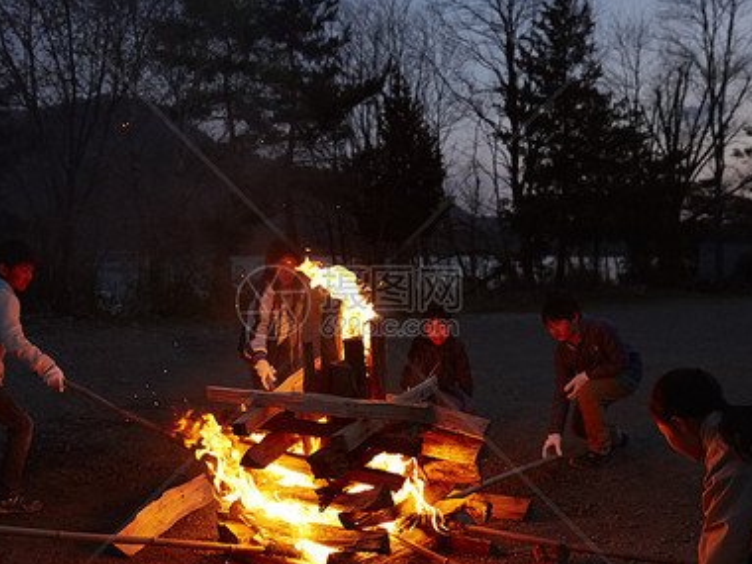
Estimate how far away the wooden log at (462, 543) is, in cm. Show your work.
Opposite edges: (435, 542), (495, 548)
Real size: about 33.5 cm
Size in the image = sqrt((495 - 435)^2 + (548 - 542)^2) = 60 px
Focal length: about 740 px
Depth = focal length * real size / size in the image = 740 * 33.5 / 60 = 413.2 cm
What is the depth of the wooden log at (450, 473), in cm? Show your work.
Opposite edges: (421, 468), (481, 476)
Real size: about 34.8 cm
Size in the image = sqrt((481 - 421)^2 + (476 - 468)^2) = 61 px
Depth = focal length * real size / size in the image = 740 * 34.8 / 61 = 422.2 cm
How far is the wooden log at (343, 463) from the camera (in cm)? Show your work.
Opposite edges: (314, 477), (377, 448)
Real size: about 35.4 cm
Size in the image = sqrt((377 - 314)^2 + (477 - 448)^2) = 69 px
Depth = focal length * real size / size in the image = 740 * 35.4 / 69 = 379.7 cm
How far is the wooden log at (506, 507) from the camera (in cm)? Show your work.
Opposite edges: (481, 500), (531, 505)
Real size: about 31.9 cm
Size in the image = sqrt((531 - 481)^2 + (505 - 500)^2) = 50 px
Depth = focal length * real size / size in the image = 740 * 31.9 / 50 = 472.1 cm
